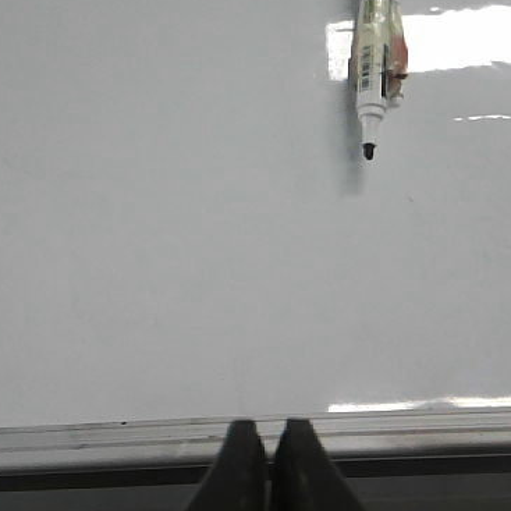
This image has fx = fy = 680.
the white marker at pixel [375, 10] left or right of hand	right
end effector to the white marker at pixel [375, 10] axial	27.1 centimeters
